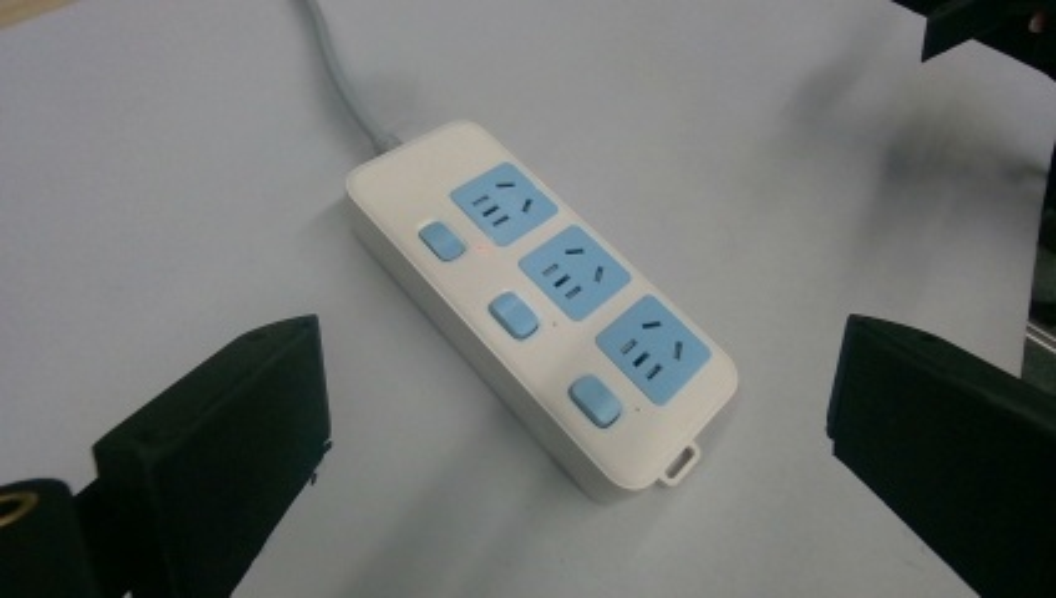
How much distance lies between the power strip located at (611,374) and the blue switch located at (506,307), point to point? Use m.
roughly 0.044 metres
